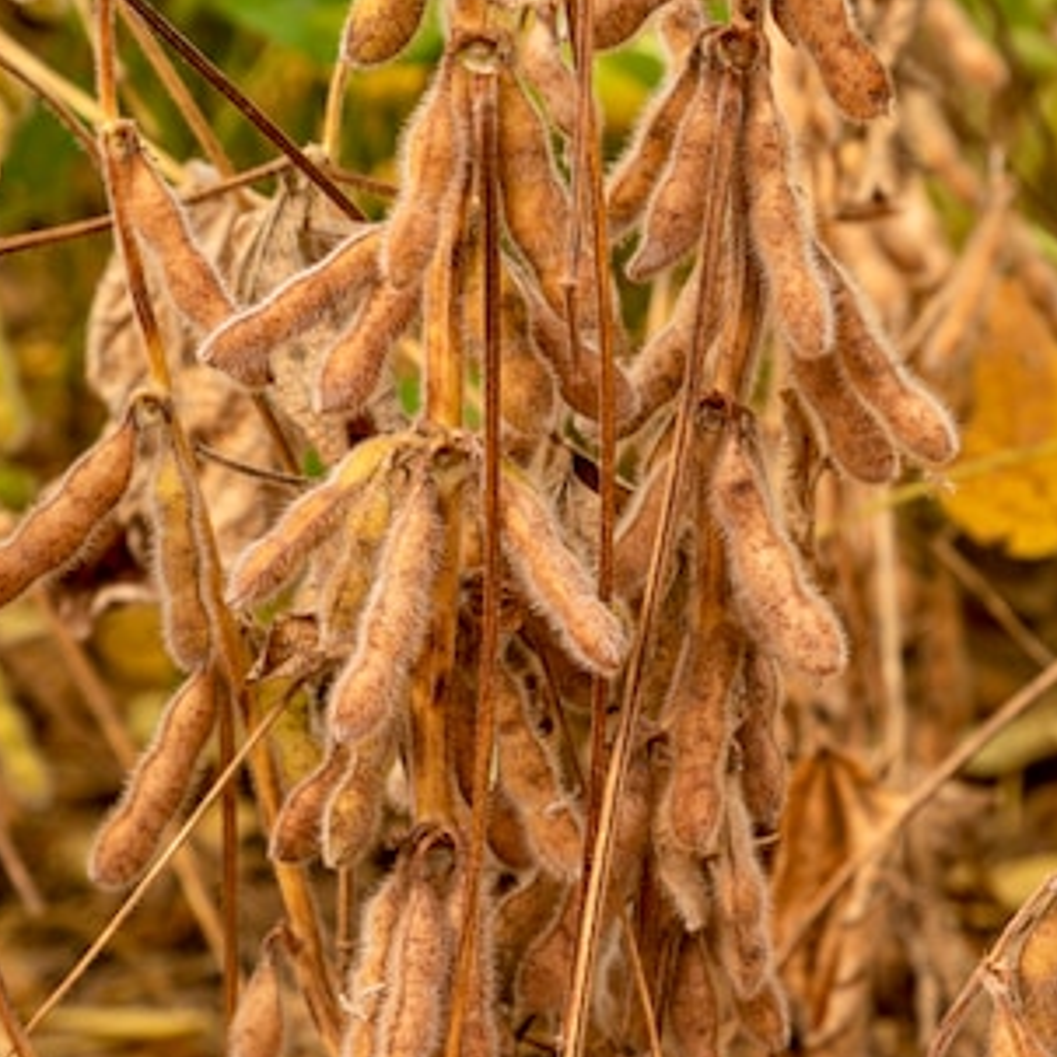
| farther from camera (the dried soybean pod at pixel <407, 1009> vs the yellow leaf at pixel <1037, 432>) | The yellow leaf. |
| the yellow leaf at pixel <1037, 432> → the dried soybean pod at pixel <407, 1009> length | 41.0 cm. |
